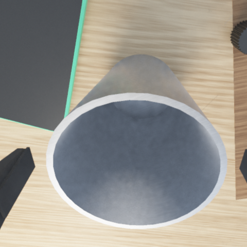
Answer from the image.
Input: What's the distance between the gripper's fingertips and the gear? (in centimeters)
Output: The distance separating the gear from the fingertips is 11.0 centimetres.
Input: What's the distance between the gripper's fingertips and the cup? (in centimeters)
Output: The distance separating the cup from the fingertips is 5.9 centimetres.
